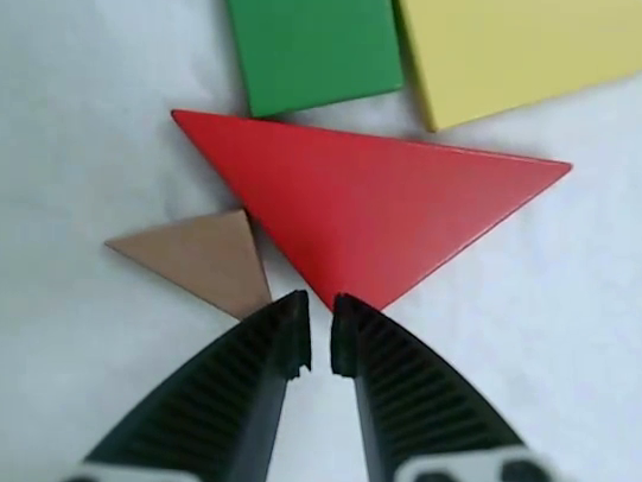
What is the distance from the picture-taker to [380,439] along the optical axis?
0.085m

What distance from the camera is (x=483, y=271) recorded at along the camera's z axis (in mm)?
141

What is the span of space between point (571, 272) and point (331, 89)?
0.079 meters

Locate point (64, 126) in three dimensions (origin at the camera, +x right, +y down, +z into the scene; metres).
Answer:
(-0.061, -0.027, 0.128)

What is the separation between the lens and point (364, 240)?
0.415ft

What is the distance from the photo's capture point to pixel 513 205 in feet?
0.403

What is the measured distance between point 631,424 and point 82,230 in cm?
15.8

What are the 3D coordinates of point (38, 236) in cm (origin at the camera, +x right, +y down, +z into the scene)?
(-7.0, -0.1, 13.5)

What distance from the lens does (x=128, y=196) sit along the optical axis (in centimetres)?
13.3

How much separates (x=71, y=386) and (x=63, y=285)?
28 millimetres

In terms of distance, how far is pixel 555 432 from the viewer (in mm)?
153

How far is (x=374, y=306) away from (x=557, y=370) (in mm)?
58

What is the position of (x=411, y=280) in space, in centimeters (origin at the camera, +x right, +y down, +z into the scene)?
(2.1, 0.9, 12.8)

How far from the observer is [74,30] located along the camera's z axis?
123mm

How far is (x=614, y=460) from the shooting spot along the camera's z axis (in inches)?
6.13

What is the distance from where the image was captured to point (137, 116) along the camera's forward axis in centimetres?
12.8

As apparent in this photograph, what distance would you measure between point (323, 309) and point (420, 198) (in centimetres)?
4.1

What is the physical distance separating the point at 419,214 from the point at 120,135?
0.073 m
